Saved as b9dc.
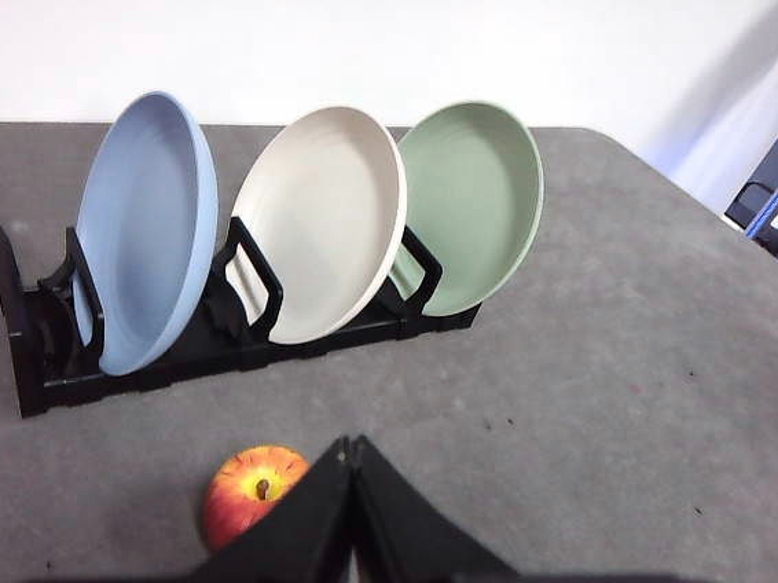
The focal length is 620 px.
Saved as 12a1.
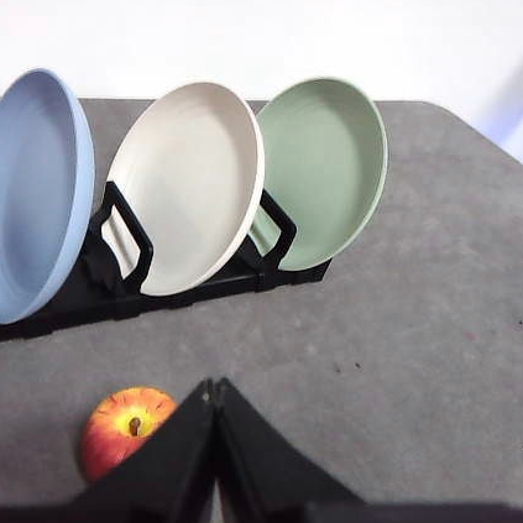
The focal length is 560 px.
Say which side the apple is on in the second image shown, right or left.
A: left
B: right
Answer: A
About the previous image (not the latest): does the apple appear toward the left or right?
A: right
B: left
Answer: B
